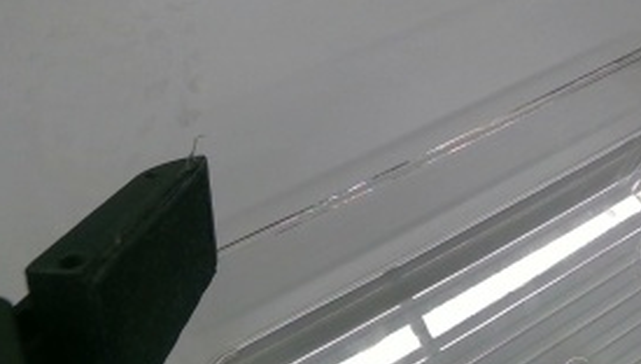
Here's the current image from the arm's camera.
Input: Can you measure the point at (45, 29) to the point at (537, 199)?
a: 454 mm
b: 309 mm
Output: b: 309 mm
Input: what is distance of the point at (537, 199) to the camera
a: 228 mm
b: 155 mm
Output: a: 228 mm
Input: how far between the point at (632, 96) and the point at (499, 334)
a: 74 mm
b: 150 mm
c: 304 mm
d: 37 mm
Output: b: 150 mm
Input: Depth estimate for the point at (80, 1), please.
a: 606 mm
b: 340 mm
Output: b: 340 mm
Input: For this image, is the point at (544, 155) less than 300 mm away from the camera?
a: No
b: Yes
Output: b: Yes
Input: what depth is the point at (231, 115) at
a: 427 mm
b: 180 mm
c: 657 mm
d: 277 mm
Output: d: 277 mm
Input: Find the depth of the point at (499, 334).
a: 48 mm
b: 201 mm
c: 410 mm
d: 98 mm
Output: b: 201 mm
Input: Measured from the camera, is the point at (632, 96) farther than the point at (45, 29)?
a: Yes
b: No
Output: b: No
